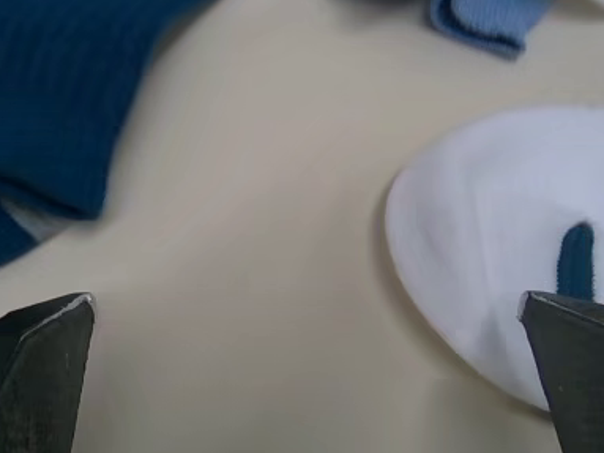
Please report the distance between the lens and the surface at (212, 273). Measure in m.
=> 0.119
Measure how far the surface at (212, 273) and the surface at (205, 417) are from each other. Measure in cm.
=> 2.9
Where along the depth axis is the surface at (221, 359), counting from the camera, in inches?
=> 4.2
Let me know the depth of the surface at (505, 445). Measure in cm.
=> 10.8
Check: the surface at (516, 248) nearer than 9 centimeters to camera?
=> no
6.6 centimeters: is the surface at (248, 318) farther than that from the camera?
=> yes
